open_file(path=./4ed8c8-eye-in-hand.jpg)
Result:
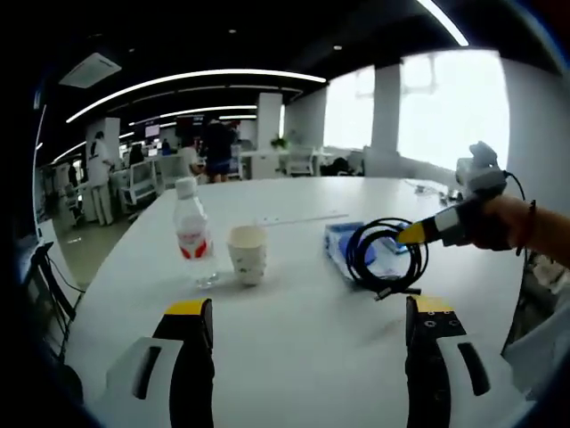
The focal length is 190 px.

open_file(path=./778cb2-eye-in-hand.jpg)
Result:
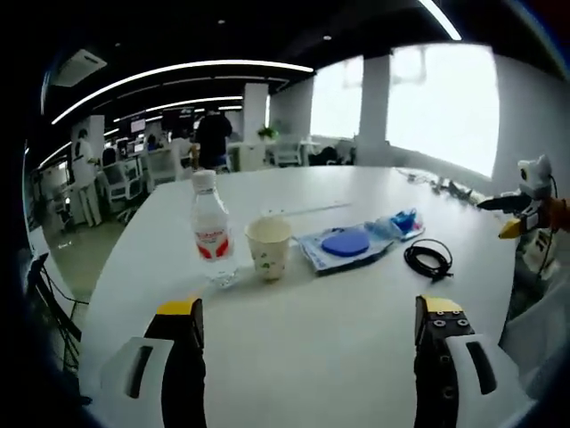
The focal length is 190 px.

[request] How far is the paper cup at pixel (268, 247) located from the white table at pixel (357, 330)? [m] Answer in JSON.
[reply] {"answer_m": 0.167}
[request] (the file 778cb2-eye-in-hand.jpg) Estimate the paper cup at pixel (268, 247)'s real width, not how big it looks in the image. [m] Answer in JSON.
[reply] {"answer_m": 0.056}
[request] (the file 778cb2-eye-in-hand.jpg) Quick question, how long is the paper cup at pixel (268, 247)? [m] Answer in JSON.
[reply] {"answer_m": 0.103}
